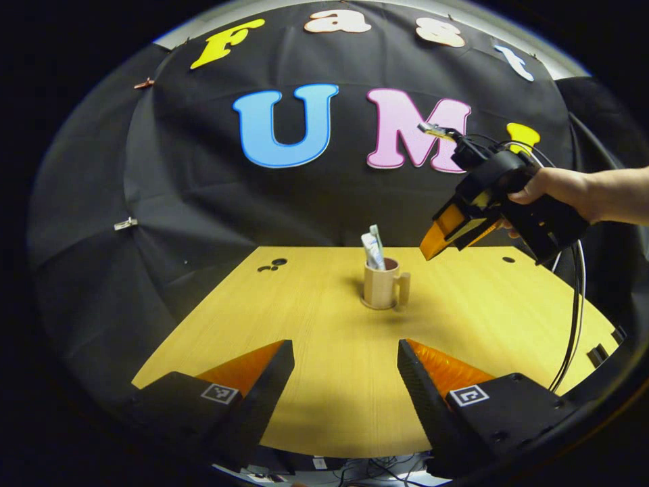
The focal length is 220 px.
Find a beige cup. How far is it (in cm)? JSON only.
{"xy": [380, 279], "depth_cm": 43.5}
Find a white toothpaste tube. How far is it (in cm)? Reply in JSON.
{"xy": [371, 245], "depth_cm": 43.3}
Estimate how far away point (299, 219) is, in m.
0.72
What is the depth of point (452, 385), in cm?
8.0
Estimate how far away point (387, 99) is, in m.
0.50
